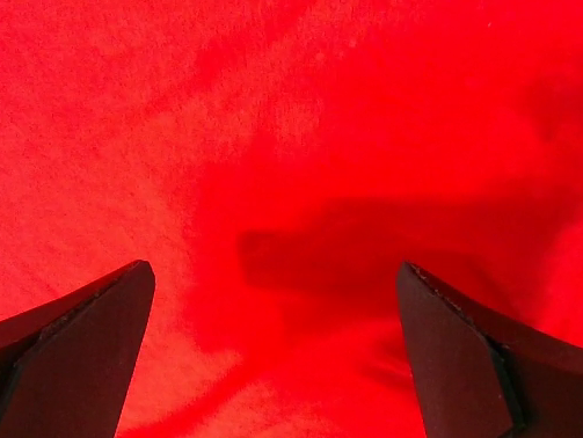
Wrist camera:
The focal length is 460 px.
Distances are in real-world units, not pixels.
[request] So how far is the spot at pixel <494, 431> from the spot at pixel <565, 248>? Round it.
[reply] ~3 in
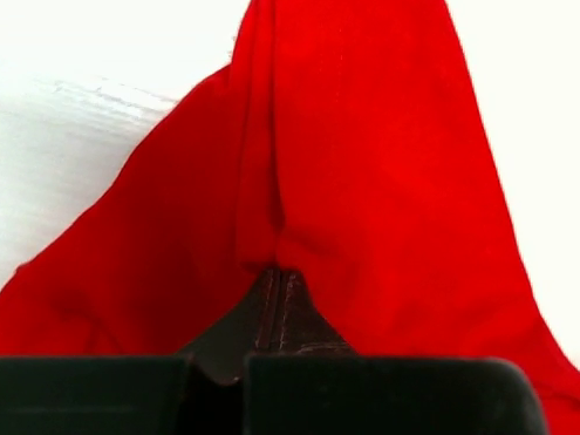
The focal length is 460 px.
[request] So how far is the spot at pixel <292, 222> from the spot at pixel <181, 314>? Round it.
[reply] ~2 in
